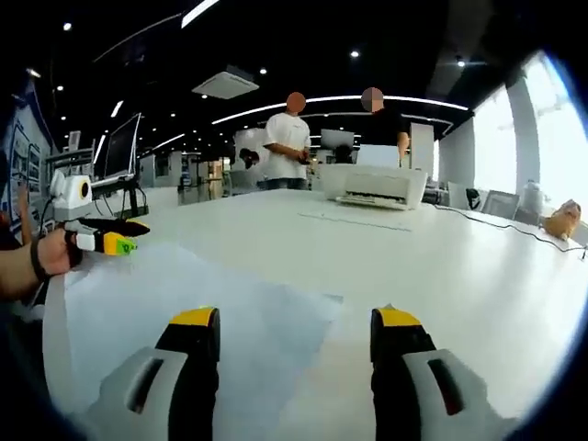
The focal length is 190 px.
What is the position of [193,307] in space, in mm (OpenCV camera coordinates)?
(-90, 74, 143)

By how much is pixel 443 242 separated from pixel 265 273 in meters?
0.34

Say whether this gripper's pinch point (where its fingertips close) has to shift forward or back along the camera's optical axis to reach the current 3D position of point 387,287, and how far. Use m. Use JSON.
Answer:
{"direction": "forward", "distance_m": 0.052}

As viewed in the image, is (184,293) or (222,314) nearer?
(222,314)

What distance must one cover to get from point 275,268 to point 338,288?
0.258 ft

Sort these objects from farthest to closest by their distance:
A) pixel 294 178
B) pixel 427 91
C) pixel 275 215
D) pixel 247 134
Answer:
pixel 247 134, pixel 427 91, pixel 294 178, pixel 275 215

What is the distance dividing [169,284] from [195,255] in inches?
3.10

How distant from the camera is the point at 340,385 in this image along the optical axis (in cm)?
8.0

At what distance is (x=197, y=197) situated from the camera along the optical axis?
4719 millimetres

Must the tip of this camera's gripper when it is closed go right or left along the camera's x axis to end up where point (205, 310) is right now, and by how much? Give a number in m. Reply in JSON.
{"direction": "left", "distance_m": 0.060}

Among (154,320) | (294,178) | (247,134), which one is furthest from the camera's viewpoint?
(247,134)

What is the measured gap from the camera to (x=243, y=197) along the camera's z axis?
34.24 inches

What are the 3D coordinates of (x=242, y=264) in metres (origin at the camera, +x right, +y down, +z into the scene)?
(-0.066, 0.051, 0.232)

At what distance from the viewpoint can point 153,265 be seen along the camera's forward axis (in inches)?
8.15

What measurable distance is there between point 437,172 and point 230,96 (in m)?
6.14

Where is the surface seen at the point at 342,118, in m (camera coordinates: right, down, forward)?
(1.436, -3.189, 5.111)

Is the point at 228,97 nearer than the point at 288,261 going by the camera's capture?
No

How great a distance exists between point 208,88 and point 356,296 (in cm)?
377.6

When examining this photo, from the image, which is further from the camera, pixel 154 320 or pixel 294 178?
pixel 294 178

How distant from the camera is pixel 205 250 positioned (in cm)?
26.8

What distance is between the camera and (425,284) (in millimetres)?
175

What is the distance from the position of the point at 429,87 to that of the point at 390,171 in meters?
3.79

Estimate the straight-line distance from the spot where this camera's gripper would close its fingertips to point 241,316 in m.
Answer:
0.06

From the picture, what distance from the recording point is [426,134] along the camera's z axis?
414.5 cm

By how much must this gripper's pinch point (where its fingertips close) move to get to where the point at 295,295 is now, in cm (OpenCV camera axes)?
(-1.1, 1.2, 4.5)

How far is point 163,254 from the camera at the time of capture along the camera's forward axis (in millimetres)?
243

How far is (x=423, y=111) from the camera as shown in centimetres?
356.0
